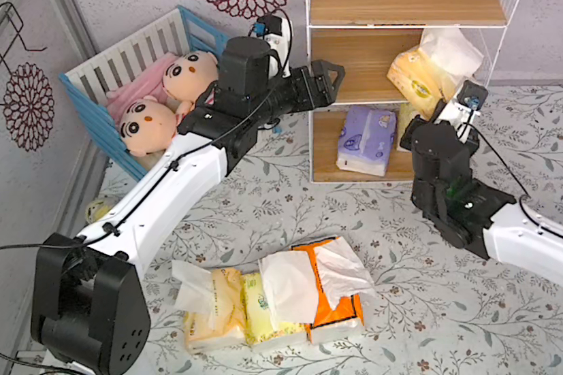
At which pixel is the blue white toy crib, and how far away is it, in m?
(92, 82), 1.006 m
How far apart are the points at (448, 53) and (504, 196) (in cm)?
28.8
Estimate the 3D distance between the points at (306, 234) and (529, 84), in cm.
67.9
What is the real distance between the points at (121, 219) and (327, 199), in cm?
58.2
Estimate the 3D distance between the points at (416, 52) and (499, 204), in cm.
32.1
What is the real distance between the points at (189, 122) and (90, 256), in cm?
19.7
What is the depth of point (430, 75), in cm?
82.5
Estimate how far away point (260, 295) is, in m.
0.841
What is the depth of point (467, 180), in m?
0.645
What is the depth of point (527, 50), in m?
1.237
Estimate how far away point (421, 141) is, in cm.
61.9
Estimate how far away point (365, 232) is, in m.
0.989
